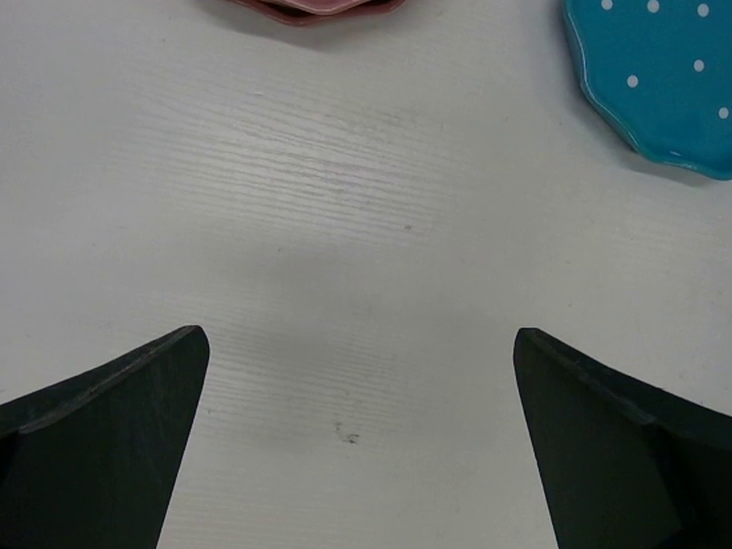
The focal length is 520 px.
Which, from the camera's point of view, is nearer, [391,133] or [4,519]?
[4,519]

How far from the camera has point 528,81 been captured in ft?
0.99

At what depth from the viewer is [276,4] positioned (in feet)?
0.87

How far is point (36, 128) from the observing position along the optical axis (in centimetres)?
27.6

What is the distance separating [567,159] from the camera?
0.31 metres

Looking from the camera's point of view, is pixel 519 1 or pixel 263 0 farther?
pixel 519 1

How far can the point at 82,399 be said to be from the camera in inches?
3.61

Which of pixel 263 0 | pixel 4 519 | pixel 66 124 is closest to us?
pixel 4 519

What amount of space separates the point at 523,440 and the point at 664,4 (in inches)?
10.77

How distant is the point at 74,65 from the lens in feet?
0.90

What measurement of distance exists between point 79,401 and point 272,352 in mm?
211

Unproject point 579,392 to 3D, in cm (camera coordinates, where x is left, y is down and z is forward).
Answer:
(-4.2, 2.3, 10.1)

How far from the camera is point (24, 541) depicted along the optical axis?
0.07 metres

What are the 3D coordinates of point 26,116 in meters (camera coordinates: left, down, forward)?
(0.178, -0.083, 0.275)

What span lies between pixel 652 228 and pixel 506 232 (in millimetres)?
96

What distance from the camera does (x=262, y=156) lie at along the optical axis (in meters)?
0.29

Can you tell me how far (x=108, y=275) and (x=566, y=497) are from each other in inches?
10.20

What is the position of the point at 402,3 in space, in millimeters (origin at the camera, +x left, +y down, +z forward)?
(-19, -143, 273)

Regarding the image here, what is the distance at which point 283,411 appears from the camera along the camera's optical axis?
30.4 cm

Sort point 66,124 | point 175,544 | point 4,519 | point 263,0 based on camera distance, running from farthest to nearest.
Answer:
point 175,544 → point 66,124 → point 263,0 → point 4,519

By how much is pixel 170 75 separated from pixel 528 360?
244mm

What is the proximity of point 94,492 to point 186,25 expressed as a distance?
0.846 feet

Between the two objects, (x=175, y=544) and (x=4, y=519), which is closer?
(x=4, y=519)
